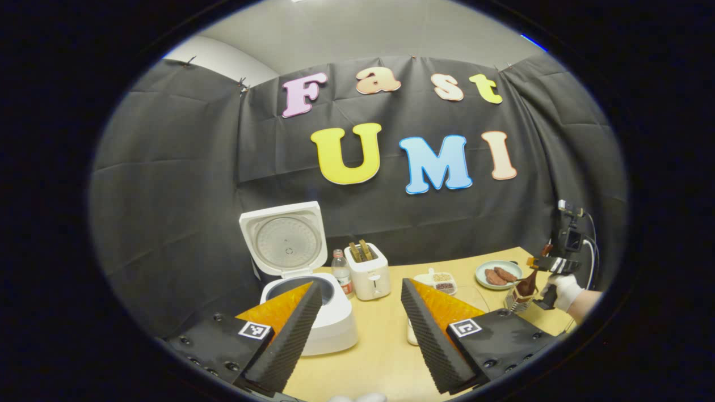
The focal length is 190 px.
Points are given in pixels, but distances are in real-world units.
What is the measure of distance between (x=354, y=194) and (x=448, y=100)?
0.843 m

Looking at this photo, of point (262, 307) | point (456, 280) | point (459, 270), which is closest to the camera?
point (262, 307)

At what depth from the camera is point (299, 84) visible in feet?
3.078

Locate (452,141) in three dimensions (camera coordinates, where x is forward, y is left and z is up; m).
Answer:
(0.827, -0.508, 0.367)

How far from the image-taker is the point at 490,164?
79.4 cm

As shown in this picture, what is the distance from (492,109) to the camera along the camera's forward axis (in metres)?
0.746

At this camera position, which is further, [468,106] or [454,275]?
[468,106]

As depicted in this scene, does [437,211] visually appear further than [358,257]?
Yes

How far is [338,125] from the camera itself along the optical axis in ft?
3.034

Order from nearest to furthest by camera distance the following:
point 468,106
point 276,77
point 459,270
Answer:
point 459,270, point 468,106, point 276,77

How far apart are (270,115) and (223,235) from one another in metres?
0.891

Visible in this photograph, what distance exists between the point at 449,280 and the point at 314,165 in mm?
911

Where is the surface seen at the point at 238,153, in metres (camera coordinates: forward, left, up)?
(0.988, 0.803, 0.365)

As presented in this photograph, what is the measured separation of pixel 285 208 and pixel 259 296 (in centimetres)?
85.9

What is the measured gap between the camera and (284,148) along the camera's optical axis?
0.964 meters

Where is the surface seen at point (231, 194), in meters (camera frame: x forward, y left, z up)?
(0.905, 0.766, 0.048)

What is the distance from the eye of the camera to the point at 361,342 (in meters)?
0.373

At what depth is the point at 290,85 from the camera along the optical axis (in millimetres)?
944

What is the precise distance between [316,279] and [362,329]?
0.254 metres

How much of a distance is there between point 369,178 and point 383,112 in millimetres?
434

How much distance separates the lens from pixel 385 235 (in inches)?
36.73

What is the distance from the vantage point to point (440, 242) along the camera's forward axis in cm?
89.1

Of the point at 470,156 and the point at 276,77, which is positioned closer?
the point at 470,156
